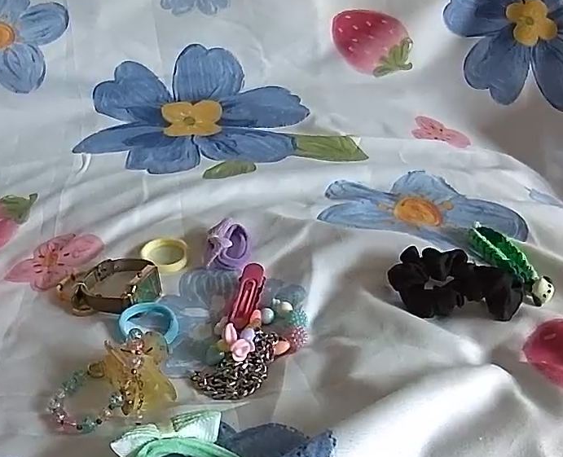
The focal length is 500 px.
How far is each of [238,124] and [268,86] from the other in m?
0.094

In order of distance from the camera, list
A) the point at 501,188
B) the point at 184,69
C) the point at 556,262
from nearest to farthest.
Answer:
the point at 556,262
the point at 501,188
the point at 184,69

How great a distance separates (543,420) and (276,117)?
0.486 metres

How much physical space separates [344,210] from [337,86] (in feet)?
1.034

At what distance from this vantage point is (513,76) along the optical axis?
2.154 feet

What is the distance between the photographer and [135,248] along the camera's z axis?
1.244ft

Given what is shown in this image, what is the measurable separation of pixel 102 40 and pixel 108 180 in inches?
10.18

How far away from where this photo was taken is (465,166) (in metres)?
0.551

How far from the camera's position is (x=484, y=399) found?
22.1 centimetres

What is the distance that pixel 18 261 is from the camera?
38.6 cm

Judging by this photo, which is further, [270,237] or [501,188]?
[501,188]

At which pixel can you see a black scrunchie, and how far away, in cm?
[454,280], 30.0 cm

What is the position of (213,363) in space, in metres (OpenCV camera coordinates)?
(-0.037, 0.075, 0.269)

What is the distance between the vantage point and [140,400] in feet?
0.753

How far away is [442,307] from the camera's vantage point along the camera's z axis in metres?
0.293

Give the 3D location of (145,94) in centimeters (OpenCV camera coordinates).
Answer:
(-17.2, -18.5, 64.4)

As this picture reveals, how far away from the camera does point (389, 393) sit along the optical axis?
0.236 m

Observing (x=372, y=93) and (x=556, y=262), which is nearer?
(x=556, y=262)
